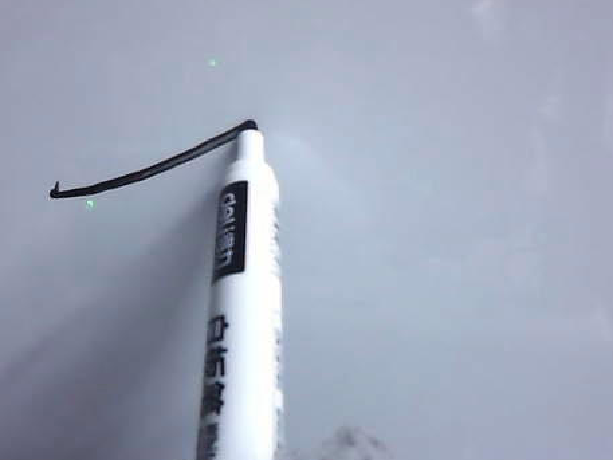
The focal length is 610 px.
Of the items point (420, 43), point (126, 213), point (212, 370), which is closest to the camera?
point (212, 370)

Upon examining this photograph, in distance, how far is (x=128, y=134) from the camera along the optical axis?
16.4 cm

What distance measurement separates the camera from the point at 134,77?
0.16 m

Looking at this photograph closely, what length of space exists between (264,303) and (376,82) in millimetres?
64

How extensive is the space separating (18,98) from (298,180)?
0.259 ft

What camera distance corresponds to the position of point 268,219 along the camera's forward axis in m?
0.14

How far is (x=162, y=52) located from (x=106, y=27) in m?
0.02

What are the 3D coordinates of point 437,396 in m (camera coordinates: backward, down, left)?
(-0.171, 0.047, -0.037)

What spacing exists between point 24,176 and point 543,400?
0.16 m

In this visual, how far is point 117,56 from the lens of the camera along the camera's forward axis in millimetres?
158

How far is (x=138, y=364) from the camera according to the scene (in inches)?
7.46

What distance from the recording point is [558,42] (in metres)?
0.14

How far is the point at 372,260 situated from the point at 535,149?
4.9cm

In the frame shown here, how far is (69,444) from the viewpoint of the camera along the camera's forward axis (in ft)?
0.65

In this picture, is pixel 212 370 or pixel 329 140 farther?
pixel 329 140

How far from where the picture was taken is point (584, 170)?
0.491ft

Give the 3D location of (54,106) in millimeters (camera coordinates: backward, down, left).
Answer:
(-164, -33, 68)

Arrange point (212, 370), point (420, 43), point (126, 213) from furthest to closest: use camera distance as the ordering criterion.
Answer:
1. point (126, 213)
2. point (420, 43)
3. point (212, 370)

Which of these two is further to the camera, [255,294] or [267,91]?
[267,91]

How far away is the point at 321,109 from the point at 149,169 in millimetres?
53

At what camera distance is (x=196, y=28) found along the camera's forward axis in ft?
0.50

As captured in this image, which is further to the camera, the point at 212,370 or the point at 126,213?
the point at 126,213

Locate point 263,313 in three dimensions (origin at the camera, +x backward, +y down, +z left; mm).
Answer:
(-119, 16, 8)
